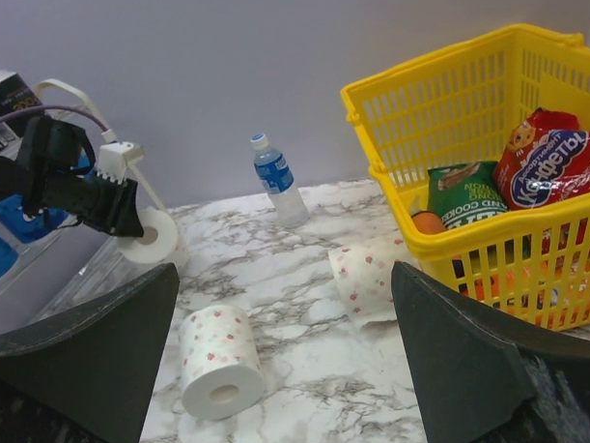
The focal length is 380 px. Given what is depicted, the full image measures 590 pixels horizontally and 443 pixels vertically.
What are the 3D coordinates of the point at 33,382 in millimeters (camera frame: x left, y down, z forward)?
(48, 30, 69)

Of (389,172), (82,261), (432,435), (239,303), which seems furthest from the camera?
(82,261)

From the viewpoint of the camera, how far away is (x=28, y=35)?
2.789ft

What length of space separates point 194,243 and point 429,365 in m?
0.85

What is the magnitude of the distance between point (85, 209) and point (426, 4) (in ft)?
2.14

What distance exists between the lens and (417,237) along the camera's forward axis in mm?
323

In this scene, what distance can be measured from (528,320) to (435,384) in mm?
397

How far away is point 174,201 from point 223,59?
45.4cm

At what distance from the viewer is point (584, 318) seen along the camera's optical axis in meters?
0.44

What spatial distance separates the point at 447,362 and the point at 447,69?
0.67 m

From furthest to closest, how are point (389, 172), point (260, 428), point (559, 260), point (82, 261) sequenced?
point (82, 261) > point (389, 172) > point (260, 428) > point (559, 260)

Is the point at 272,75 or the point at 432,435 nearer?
the point at 432,435

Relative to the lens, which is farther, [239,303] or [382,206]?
[382,206]

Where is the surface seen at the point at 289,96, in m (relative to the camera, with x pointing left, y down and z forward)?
(0.012, -0.264, 0.799)

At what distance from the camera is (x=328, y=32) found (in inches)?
27.63

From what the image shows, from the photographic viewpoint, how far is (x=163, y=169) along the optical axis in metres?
1.01

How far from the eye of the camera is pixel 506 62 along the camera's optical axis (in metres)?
0.65

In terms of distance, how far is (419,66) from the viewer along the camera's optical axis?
0.65 m

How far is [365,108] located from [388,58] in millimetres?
116

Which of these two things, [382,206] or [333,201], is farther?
[333,201]

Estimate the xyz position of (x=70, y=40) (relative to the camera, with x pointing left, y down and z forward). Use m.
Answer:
(0.499, -0.401, 0.833)

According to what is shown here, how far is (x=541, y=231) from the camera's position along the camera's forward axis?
1.071 feet

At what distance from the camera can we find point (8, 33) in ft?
2.82
